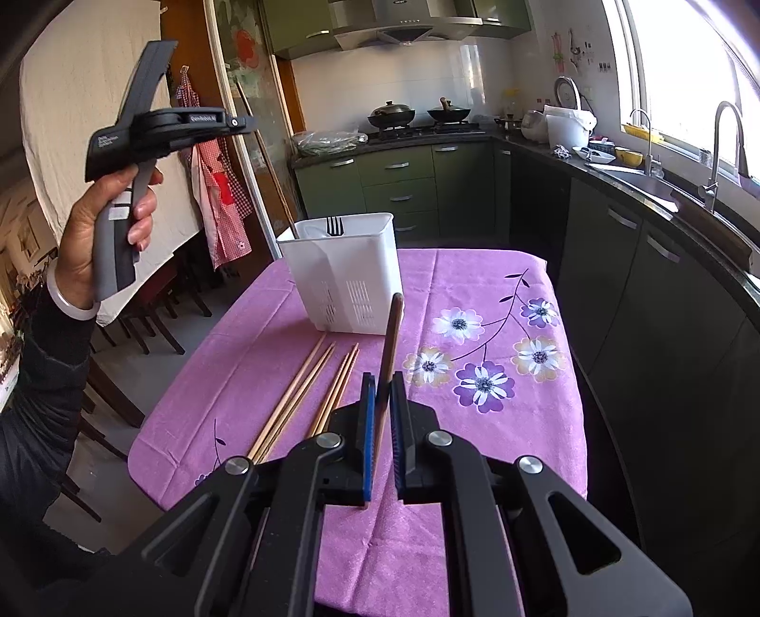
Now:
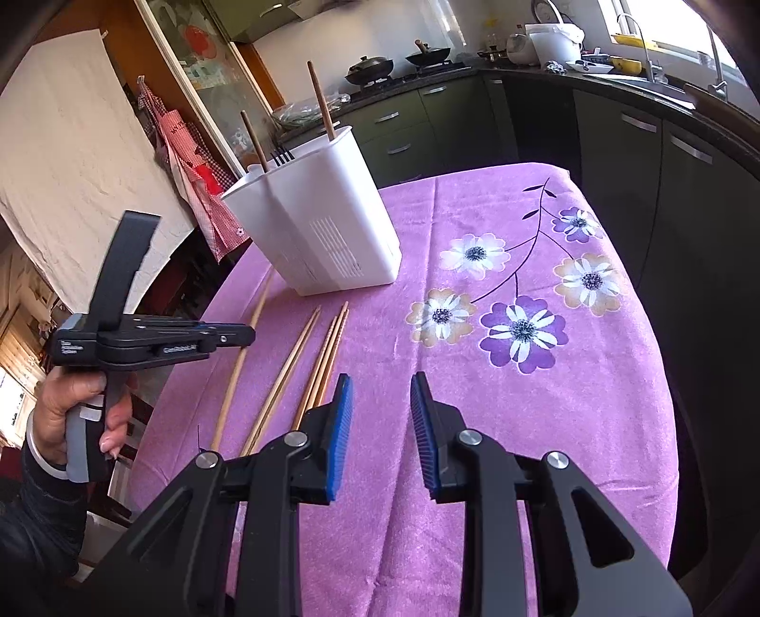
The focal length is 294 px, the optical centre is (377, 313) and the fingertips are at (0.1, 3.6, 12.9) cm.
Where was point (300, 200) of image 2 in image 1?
[345, 264]
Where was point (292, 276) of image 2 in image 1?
[315, 314]
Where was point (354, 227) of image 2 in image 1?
[380, 293]
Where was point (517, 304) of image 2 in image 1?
[483, 366]
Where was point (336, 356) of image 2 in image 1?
[348, 383]
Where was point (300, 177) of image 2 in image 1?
[351, 249]
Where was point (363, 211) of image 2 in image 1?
[389, 284]
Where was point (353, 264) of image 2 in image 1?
[369, 316]
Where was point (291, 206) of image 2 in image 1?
[336, 266]
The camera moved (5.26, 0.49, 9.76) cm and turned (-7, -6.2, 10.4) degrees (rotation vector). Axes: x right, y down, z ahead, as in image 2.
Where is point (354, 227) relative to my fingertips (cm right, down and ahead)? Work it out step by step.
Same point in image 1: (380, 293)
Lens distortion: small
Without the rotation = (380, 293) rotated by (7, 6.2, -10.4) degrees = (405, 253)
Parallax in x = 405 − 354 = 51 px
Pixels from centre = 405 − 377 = 28 px
Depth = (focal length × move right − pixels from centre × move ahead) ÷ parallax = (294 × 5.26 − 28 × 9.76) ÷ 51 = (1546.44 − 273.28) ÷ 51 = 1273.16 ÷ 51 = 25.0 cm
Right of the camera ≈ -2.0 cm
Down from the camera ≈ -7.6 cm
From the fingertips = (right, down, depth) − fingertips = (-2.0, -7.6, 25.0) − (0.1, 3.6, 12.9) = (-2.1, -11.2, 12.1) cm
Would closing now pinch that exact spot? no
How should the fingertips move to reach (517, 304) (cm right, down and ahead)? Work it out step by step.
Same point in image 1: (483, 366)
Lens distortion: small
Without the rotation = (483, 366) rotated by (7, 6.2, -10.4) degrees = (524, 308)
Parallax in x = 524 − 517 = 7 px, too small to triangulate
Depth by eye ≈ 22.8 cm
Right of the camera ≈ 11.9 cm
Down from the camera ≈ -0.7 cm
From the fingertips = (right, down, depth) − fingertips = (11.9, -0.7, 22.8) − (0.1, 3.6, 12.9) = (11.8, -4.3, 9.9) cm
Would closing now pinch that exact spot? no
